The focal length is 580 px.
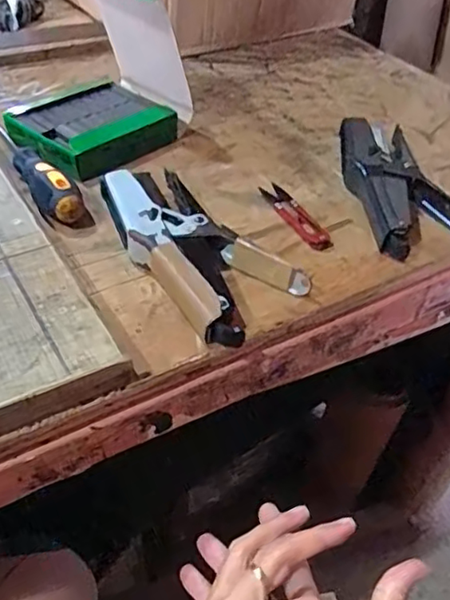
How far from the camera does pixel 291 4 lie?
82.3 centimetres

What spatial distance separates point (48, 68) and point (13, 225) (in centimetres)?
37.6

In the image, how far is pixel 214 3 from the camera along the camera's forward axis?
75.2 cm

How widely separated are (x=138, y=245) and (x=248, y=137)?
244mm

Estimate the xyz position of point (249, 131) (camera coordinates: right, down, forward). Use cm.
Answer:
(2.6, -17.9, 63.0)

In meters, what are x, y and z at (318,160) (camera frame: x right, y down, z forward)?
(0.094, -0.139, 0.589)

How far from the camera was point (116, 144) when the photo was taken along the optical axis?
1.812 feet

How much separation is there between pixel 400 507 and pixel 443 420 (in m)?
0.210

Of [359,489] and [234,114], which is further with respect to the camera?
[359,489]

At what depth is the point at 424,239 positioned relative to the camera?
0.505 meters

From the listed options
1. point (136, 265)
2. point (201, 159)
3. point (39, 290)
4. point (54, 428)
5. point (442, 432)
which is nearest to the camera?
point (54, 428)

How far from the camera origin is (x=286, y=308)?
1.385 feet

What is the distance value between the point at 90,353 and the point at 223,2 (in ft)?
1.923

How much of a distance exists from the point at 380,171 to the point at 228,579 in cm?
36.6

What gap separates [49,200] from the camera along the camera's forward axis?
1.518ft

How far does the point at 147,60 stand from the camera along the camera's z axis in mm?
617

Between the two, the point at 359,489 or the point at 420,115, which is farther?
the point at 359,489

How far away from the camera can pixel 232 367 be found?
0.404 meters

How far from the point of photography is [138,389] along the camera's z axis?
14.44 inches

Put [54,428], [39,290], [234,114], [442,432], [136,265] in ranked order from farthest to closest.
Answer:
[442,432], [234,114], [136,265], [39,290], [54,428]

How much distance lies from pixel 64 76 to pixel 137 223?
37.7cm

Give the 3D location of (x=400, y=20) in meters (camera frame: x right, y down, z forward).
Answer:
(0.601, -0.951, 2.026)
